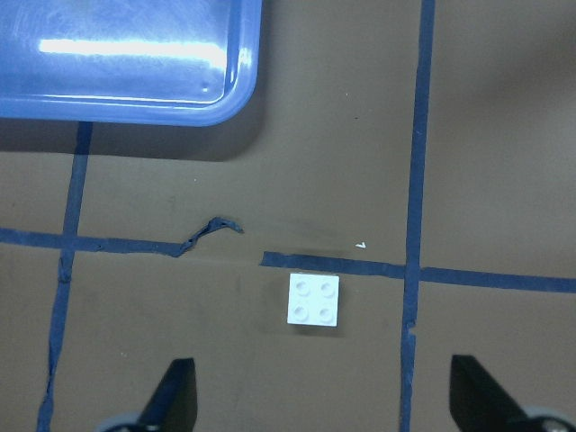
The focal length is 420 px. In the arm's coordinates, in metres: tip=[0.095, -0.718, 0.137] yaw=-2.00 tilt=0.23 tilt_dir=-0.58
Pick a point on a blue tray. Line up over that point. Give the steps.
Blue tray: pixel (157, 62)
Spot straight below the gripper: (303, 326)
Gap right in the image ≈ -0.102 m
Gap up in the image ≈ 0.187 m
Image right, in the arm's axes = (cos(yaw), sin(yaw)) = (cos(-2.00), sin(-2.00)) = (-0.416, -0.909)
Image up, in the arm's axes = (-sin(yaw), cos(yaw)) = (0.909, -0.416)
Move = gap right × image right + gap up × image up = -0.102 × (-0.416, -0.909) + 0.187 × (0.909, -0.416) = (0.212, 0.015) m
Target = tip + move = (0.095, -0.718) + (0.212, 0.015) = (0.307, -0.703) m
Length of the move = √(0.212² + 0.015²) = 0.213 m
Lined up already (within 0.02 m)? 0.213 ≥ 0.02, so no
